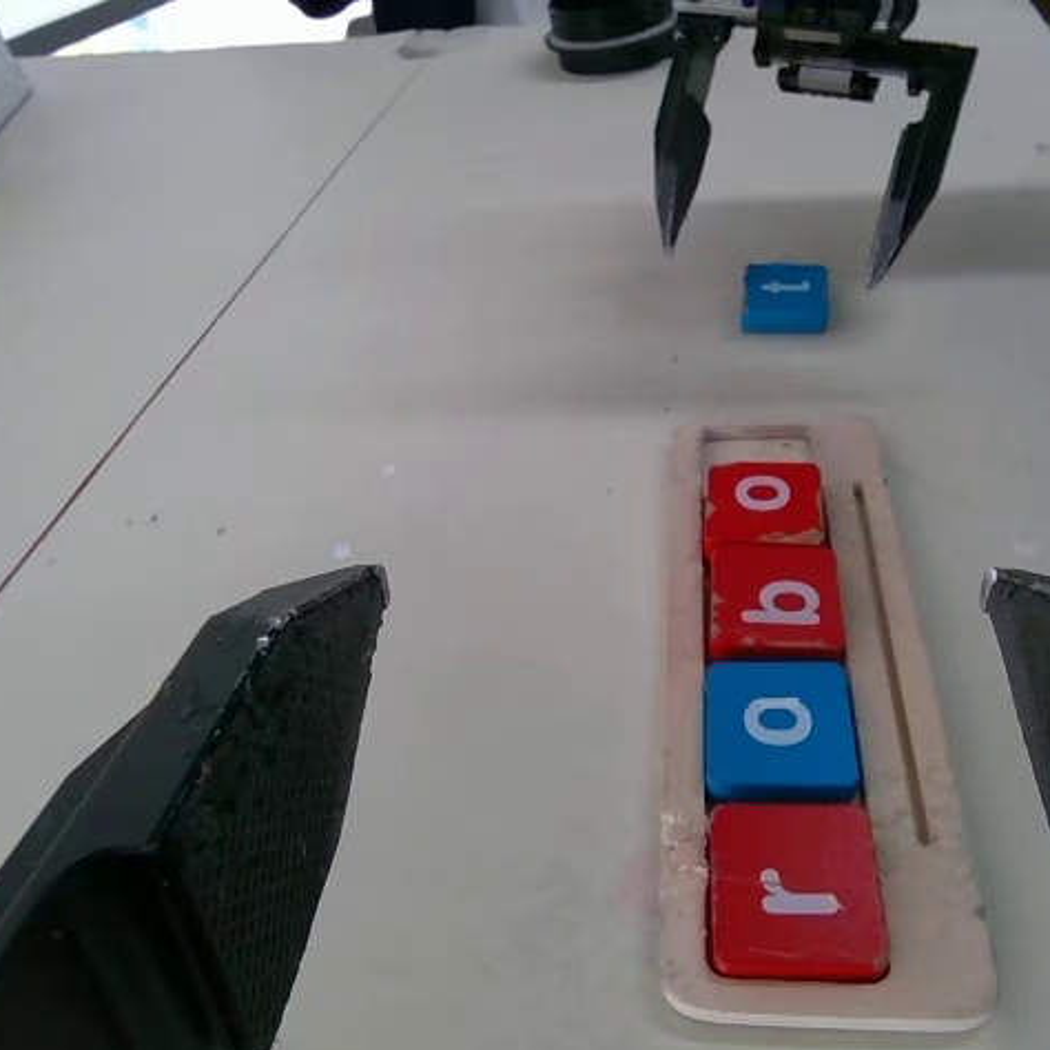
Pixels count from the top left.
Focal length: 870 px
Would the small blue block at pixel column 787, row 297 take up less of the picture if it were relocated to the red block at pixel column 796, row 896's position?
No.
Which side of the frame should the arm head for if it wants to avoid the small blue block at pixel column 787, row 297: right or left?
Left.
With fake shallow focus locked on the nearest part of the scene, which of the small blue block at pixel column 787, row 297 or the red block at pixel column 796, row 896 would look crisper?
The red block.
